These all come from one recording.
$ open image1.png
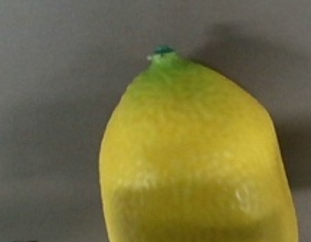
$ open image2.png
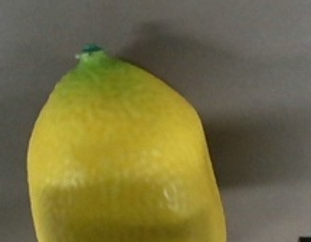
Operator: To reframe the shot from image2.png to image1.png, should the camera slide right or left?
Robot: left
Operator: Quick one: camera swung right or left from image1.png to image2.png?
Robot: right
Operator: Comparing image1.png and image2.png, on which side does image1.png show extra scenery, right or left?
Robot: left
